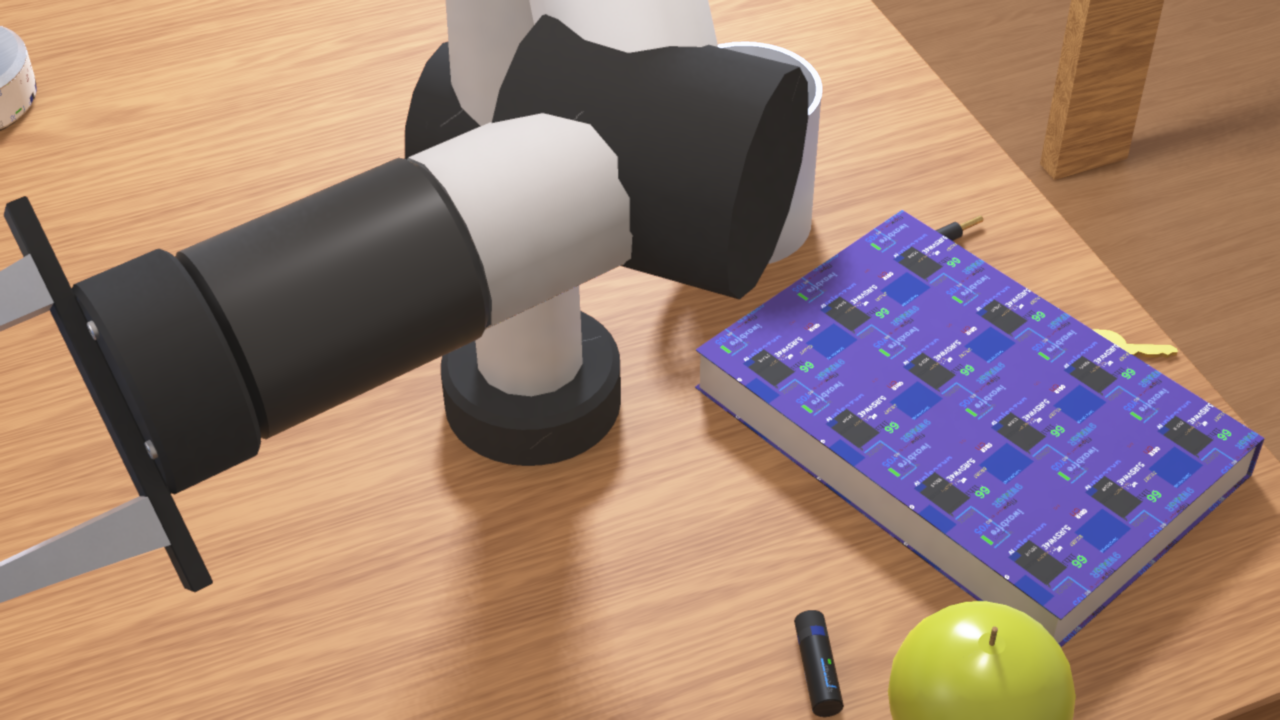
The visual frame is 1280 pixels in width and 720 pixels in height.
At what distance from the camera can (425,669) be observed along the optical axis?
2.793 ft

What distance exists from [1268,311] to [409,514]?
1.724m

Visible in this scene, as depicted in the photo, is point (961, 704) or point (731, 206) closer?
point (731, 206)

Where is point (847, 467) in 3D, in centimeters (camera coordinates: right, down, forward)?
(10.2, 5.3, 90.6)

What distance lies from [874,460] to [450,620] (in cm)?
21.8

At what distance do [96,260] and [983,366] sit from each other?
497 millimetres

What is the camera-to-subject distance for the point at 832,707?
0.826 meters

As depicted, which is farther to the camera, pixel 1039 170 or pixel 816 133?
pixel 1039 170

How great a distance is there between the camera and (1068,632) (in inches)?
33.87

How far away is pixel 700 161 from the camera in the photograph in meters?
0.515

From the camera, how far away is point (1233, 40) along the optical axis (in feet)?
9.123

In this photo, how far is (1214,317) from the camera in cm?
236.3

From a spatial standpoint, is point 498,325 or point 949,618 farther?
point 498,325

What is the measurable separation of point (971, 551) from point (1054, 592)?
4.2cm

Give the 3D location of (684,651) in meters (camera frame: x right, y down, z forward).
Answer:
(0.021, 0.135, 0.858)

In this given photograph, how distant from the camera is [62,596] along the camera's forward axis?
0.882 m

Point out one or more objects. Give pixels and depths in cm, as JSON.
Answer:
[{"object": "book", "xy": [978, 423], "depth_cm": 91.8}]

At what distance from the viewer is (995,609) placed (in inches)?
31.09
